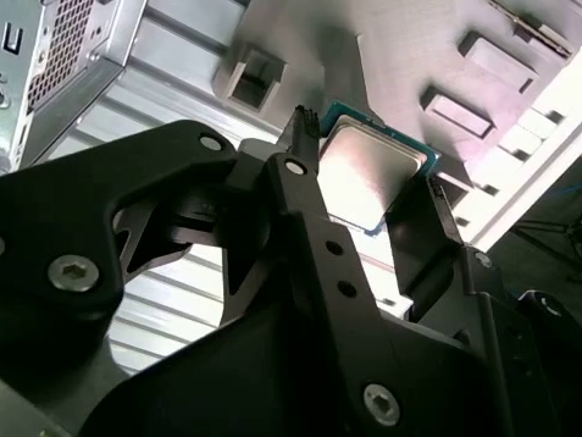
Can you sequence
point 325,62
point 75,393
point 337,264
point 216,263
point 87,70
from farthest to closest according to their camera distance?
point 216,263 > point 325,62 > point 87,70 > point 337,264 > point 75,393

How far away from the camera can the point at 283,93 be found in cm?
35.9

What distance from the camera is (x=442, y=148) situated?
38.1 cm

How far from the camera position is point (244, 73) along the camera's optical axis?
340 mm

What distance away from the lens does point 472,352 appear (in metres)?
0.092

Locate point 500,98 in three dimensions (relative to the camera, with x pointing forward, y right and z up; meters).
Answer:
(0.350, 0.159, 0.091)

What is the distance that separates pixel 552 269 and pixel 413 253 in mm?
1676

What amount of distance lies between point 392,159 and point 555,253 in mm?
1272

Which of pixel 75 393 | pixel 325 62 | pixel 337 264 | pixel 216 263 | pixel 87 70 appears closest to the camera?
pixel 75 393

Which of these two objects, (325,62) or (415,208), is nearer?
(415,208)

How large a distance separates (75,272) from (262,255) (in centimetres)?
4.0

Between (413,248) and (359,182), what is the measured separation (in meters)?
0.027

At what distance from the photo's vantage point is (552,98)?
356 mm

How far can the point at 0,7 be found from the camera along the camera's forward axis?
6.78 inches

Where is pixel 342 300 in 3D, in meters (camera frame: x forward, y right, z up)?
(0.080, 0.009, -0.013)

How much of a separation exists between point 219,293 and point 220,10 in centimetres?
27.9

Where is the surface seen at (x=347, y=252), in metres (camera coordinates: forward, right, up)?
(0.091, 0.011, -0.006)

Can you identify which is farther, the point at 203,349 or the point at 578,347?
the point at 578,347

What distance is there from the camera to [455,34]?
0.325 m

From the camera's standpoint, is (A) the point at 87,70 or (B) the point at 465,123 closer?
(A) the point at 87,70

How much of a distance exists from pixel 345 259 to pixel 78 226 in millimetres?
45

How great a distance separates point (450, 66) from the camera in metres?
0.339

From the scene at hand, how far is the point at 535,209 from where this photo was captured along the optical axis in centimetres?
144.5
